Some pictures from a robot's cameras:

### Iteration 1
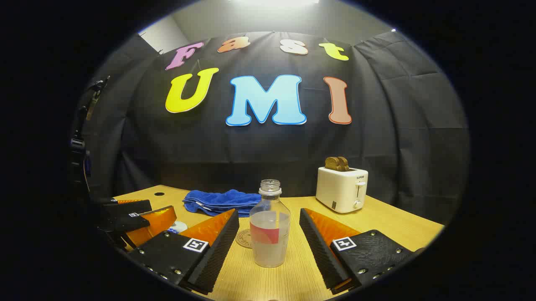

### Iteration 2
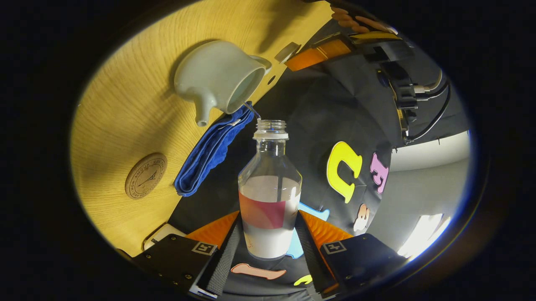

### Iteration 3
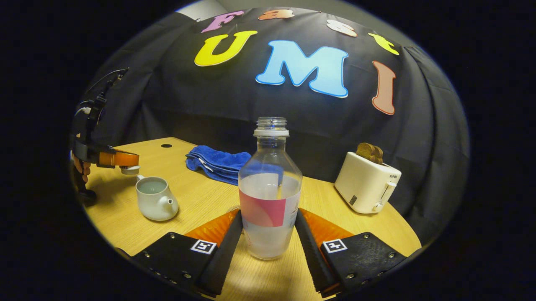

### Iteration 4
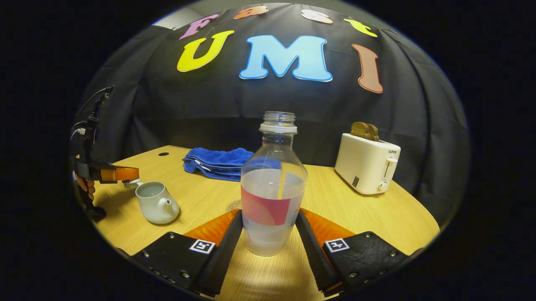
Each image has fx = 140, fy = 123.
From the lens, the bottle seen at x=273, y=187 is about 10 centimetres away.
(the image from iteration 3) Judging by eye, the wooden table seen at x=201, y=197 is 26 centimetres from the camera.
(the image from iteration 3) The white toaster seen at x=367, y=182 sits 28 centimetres from the camera.
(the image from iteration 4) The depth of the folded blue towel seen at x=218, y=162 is 37 centimetres.
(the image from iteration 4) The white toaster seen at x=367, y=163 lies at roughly 27 centimetres from the camera.
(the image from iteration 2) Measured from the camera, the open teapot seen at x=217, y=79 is 6 centimetres away.
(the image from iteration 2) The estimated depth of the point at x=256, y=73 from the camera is 10 centimetres.
